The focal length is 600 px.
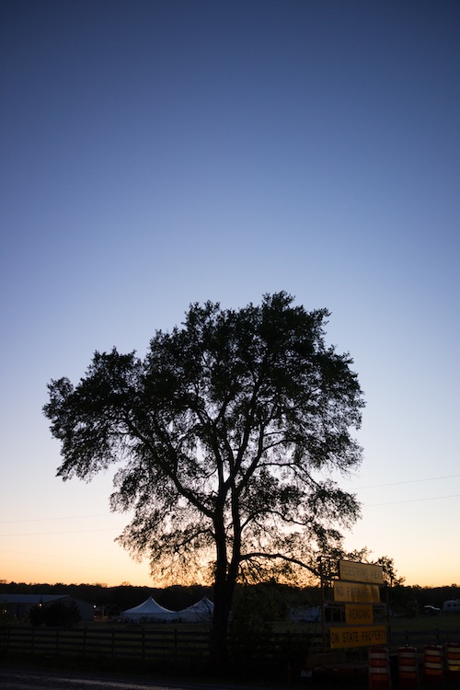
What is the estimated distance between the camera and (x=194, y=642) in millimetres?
23719

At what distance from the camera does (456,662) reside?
17312 millimetres

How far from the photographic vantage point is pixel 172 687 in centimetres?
1705

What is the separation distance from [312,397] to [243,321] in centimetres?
416

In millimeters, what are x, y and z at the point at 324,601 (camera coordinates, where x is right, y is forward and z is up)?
(2607, 16484, -7083)

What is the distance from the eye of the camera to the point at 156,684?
18.1 meters

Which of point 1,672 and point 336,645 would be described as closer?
point 336,645

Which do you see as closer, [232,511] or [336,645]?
[336,645]

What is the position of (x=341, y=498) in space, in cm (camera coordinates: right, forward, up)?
(424, 2261, -581)

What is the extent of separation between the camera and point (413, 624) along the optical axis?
225 ft

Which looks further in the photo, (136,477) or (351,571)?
(136,477)

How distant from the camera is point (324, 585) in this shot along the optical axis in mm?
17547

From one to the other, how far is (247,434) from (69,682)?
10.2m

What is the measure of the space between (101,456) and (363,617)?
11.7m

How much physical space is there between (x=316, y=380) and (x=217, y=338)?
14.2 feet

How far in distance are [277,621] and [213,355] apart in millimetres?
10414

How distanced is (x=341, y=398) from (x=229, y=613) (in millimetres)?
9463

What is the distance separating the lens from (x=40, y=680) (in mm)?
18578

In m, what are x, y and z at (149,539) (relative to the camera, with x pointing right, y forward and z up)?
(-3.10, 22.98, -7.50)

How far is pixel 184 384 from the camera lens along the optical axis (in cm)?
2405

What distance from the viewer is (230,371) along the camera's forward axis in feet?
77.4
